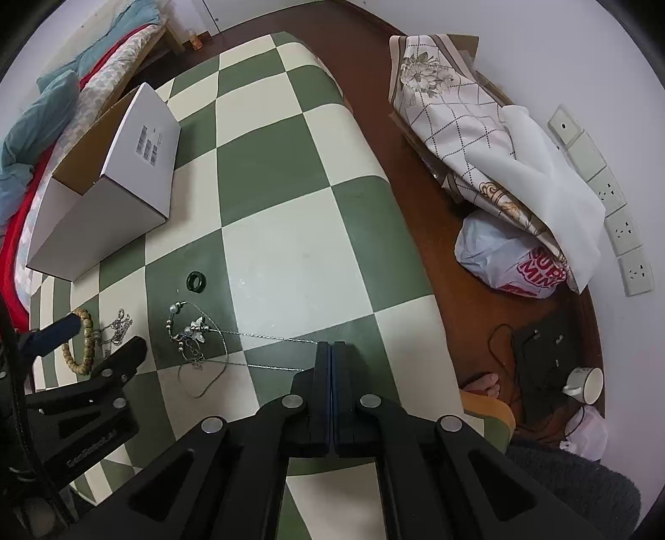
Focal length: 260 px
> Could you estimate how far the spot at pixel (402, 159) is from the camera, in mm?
663
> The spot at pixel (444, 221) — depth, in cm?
59.7
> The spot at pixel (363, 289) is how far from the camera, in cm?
13.6
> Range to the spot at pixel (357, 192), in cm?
15.2
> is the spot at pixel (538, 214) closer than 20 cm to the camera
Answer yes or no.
No.
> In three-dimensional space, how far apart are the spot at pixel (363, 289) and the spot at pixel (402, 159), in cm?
64.2
